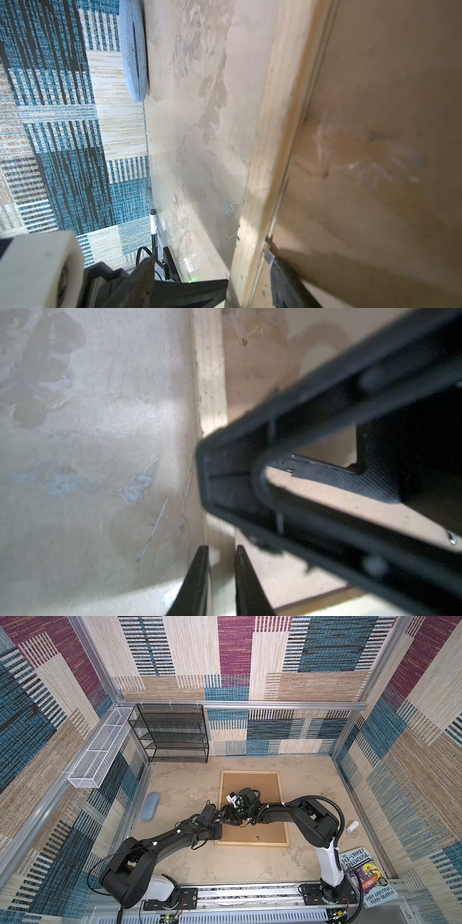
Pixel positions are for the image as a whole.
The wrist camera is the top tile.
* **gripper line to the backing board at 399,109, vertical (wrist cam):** up: 8cm
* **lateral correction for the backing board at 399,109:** right
